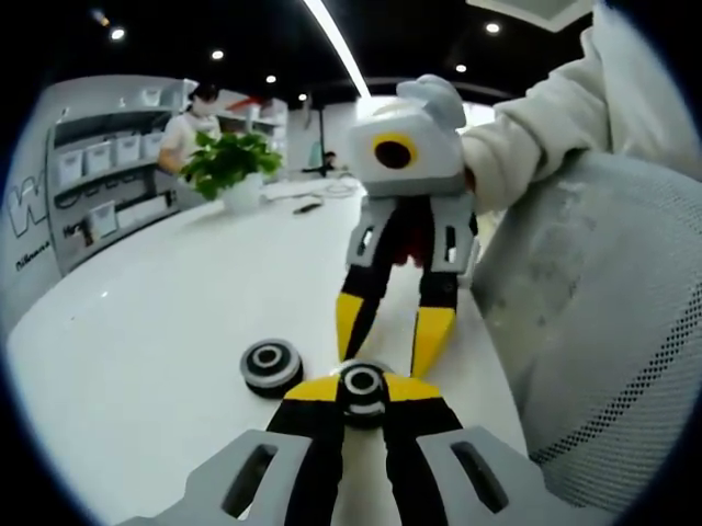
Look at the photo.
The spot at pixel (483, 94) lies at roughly 3490 mm from the camera.
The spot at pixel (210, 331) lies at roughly 186 mm from the camera.
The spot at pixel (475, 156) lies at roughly 188 mm from the camera.
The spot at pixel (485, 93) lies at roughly 3402 mm from the camera.
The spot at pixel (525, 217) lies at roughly 207 mm from the camera.
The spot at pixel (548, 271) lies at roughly 173 mm from the camera.
